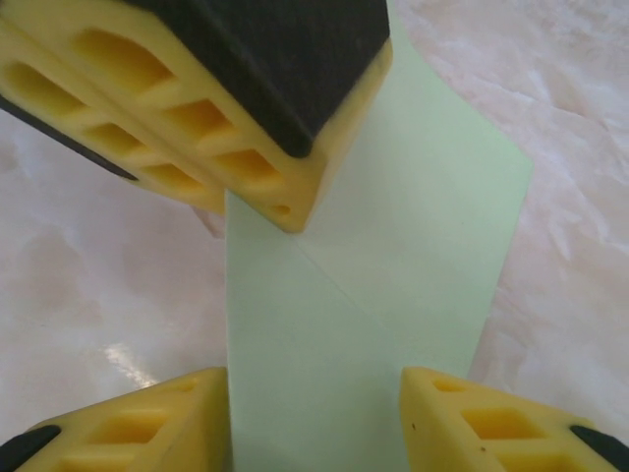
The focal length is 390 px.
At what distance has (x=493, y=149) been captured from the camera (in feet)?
0.55

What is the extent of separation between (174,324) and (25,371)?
0.04 m

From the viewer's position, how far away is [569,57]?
0.746ft

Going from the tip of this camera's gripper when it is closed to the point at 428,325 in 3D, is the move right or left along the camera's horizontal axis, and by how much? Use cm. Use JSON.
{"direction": "right", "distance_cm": 3.5}

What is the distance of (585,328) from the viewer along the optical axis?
143 mm

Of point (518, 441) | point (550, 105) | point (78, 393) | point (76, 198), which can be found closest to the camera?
point (518, 441)

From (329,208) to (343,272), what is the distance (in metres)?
0.02

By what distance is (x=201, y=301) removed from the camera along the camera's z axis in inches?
4.37

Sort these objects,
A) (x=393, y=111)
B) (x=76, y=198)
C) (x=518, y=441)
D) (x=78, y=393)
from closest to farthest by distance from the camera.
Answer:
(x=518, y=441) → (x=78, y=393) → (x=76, y=198) → (x=393, y=111)

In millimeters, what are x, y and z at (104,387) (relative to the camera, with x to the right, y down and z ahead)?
(-52, 37, 95)

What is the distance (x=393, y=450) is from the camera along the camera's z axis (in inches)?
4.07

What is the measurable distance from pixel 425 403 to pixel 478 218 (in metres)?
0.09

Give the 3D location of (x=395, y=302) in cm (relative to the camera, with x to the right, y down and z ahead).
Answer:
(2.5, 1.9, 12.1)

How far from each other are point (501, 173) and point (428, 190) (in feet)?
0.13

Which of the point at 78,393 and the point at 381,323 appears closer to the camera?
the point at 78,393

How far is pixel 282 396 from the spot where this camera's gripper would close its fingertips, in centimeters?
1.0

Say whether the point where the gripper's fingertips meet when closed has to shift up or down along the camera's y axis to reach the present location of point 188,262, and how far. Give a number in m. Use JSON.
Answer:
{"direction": "up", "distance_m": 0.029}

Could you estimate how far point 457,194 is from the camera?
149 millimetres

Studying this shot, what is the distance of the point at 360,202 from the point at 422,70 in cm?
9.0

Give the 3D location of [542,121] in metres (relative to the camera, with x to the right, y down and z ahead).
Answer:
(0.114, -0.060, 0.193)

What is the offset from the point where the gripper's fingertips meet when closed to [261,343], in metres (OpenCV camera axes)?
(-0.014, -0.009, 0.004)

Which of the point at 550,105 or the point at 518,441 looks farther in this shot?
the point at 550,105

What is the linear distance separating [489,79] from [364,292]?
146 mm

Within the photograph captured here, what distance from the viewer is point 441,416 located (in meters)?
0.07

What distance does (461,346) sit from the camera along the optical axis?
0.403 feet

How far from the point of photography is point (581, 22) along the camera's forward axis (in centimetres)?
24.9

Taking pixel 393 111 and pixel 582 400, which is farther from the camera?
pixel 393 111
